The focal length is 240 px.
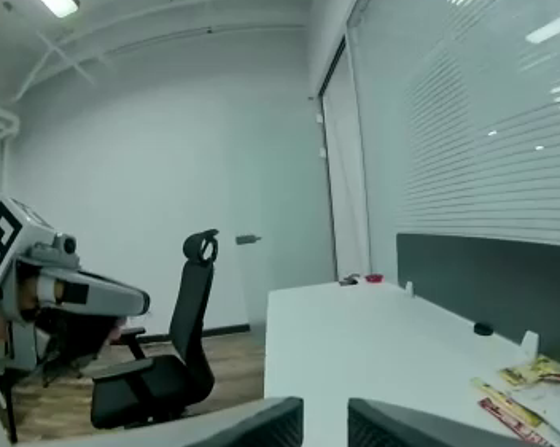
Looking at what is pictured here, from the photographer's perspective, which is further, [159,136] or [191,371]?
[159,136]

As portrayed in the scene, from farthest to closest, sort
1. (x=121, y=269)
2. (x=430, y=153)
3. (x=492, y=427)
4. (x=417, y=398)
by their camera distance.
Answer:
1. (x=121, y=269)
2. (x=430, y=153)
3. (x=417, y=398)
4. (x=492, y=427)

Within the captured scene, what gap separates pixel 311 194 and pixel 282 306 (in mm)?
1583

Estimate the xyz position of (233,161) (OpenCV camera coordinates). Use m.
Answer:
(-0.469, -0.621, 2.449)

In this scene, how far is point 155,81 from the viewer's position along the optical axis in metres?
2.597

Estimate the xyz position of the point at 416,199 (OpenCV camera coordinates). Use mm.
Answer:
(537, -115, 876)

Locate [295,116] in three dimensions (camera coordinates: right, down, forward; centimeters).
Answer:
(13.1, -109.6, 245.3)

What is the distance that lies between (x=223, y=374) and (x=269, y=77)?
2971 mm

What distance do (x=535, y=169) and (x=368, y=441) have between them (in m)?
0.655

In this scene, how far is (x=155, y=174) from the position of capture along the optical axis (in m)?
2.548

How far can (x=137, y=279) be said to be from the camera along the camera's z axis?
2.509 meters

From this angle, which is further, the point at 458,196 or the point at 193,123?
the point at 193,123

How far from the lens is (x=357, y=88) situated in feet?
4.650

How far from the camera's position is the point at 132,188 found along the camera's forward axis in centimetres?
255.1

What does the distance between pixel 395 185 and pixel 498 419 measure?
1002mm

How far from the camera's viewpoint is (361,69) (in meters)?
1.321

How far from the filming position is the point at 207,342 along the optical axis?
247.1 cm

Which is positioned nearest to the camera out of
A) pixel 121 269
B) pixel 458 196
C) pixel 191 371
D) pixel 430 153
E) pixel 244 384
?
pixel 458 196

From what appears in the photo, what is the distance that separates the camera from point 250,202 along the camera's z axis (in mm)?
2404

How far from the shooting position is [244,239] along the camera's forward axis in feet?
7.536

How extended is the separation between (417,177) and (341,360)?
2.488 ft

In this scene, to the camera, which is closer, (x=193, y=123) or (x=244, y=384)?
(x=244, y=384)

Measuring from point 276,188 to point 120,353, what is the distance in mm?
2617
